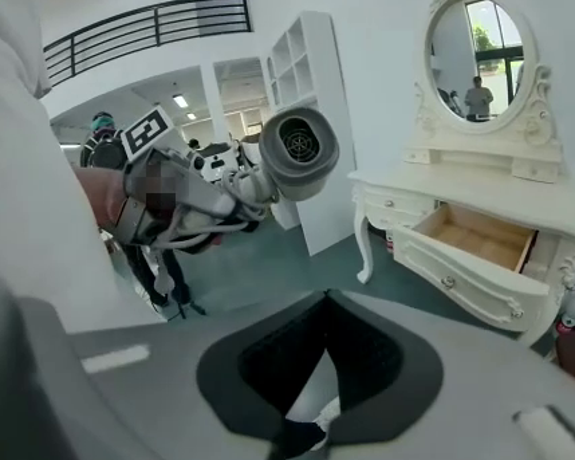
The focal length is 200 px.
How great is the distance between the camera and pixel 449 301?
3.063 ft

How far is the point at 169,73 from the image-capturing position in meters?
2.63

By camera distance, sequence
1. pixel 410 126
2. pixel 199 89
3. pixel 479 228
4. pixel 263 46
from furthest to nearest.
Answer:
pixel 199 89, pixel 263 46, pixel 410 126, pixel 479 228

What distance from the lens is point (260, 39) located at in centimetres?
245.7

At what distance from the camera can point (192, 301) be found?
5.547 feet

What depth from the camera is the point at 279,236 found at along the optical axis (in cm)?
224.6

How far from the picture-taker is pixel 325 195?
1604 mm

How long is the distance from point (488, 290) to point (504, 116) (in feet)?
2.41

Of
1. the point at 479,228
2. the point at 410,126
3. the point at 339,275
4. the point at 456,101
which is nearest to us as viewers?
the point at 479,228

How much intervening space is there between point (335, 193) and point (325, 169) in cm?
154.8

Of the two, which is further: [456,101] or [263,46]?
[263,46]

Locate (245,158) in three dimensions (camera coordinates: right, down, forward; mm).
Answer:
(-621, -1002, 2827)

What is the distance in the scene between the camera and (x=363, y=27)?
861 millimetres

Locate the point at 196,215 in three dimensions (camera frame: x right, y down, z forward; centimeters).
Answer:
(-9.7, -1.4, 21.3)

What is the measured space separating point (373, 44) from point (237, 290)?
203.7 cm

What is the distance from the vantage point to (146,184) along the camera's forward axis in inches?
8.04

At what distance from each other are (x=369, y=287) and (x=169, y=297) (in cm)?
168.1

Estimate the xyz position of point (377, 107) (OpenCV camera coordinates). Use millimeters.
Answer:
(582, -816, 1111)

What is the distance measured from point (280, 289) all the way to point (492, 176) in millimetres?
1456

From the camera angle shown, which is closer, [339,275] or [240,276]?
[339,275]

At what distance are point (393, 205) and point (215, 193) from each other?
0.77 metres

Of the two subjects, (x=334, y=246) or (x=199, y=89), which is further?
(x=199, y=89)

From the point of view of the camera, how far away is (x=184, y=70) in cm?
268.3
